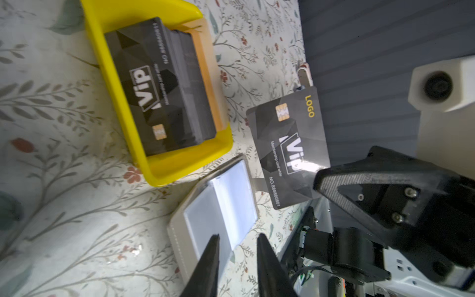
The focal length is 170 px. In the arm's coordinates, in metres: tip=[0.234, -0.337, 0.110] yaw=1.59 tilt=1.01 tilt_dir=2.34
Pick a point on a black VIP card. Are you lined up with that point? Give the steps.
Black VIP card: at (287, 146)
Spot straight below the gripper: (157, 218)
Gap right in the image ≈ 0.047 m
Gap up in the image ≈ 0.056 m
Image right, in the arm's axes = (cos(yaw), sin(yaw)) = (cos(1.59), sin(1.59)) = (-0.019, 1.000)
Image up, in the arm's axes = (-sin(yaw), cos(yaw)) = (-1.000, -0.019)
Move = gap right · image right + gap up · image up = 0.047 · (-0.019, 1.000) + 0.056 · (-1.000, -0.019) = (-0.057, 0.046) m
Goal = tip + move = (0.234, -0.337) + (-0.057, 0.046) = (0.177, -0.291) m
Distance to move = √((-0.057)² + 0.046²) = 0.073 m
Lined up (within 0.02 m)? 0.073 ≥ 0.02, so no
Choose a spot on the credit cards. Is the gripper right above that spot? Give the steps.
Credit cards: at (159, 87)
Spot straight below the gripper: (157, 218)
Gap right in the image ≈ -0.022 m
Gap up in the image ≈ 0.100 m
Image right, in the arm's axes = (cos(yaw), sin(yaw)) = (cos(1.59), sin(1.59)) = (-0.019, 1.000)
Image up, in the arm's axes = (-sin(yaw), cos(yaw)) = (-1.000, -0.019)
Move = gap right · image right + gap up · image up = -0.022 · (-0.019, 1.000) + 0.100 · (-1.000, -0.019) = (-0.100, -0.024) m
Goal = tip + move = (0.234, -0.337) + (-0.100, -0.024) = (0.134, -0.361) m
Distance to move = √((-0.100)² + (-0.024)²) = 0.103 m
Lined up (within 0.02 m)? 0.103 ≥ 0.02, so no
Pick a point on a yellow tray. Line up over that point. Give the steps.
Yellow tray: at (103, 51)
Spot straight below the gripper: (157, 218)
Gap right in the image ≈ -0.059 m
Gap up in the image ≈ 0.104 m
Image right, in the arm's axes = (cos(yaw), sin(yaw)) = (cos(1.59), sin(1.59)) = (-0.019, 1.000)
Image up, in the arm's axes = (-sin(yaw), cos(yaw)) = (-1.000, -0.019)
Move = gap right · image right + gap up · image up = -0.059 · (-0.019, 1.000) + 0.104 · (-1.000, -0.019) = (-0.103, -0.061) m
Goal = tip + move = (0.234, -0.337) + (-0.103, -0.061) = (0.131, -0.398) m
Distance to move = √((-0.103)² + (-0.061)²) = 0.120 m
Already lined up (within 0.02 m)? 0.120 ≥ 0.02, so no
